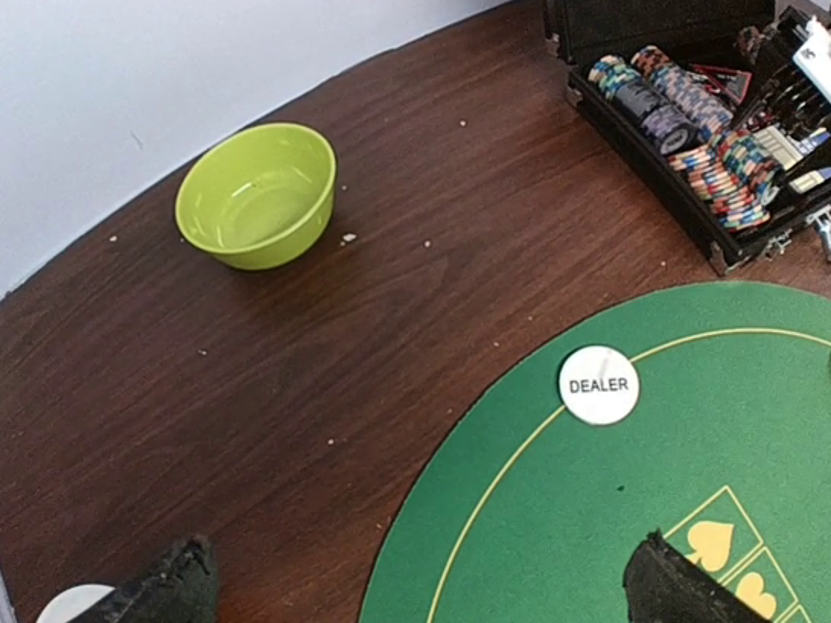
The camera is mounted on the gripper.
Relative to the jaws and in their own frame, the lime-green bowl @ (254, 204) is 12 centimeters left, 1 centimeter up and 29 centimeters forward.
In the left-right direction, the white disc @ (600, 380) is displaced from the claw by 10 centimeters right.
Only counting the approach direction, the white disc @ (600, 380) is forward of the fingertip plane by 18 centimeters.
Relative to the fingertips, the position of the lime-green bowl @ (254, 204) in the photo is higher.
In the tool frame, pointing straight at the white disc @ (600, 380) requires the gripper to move down.
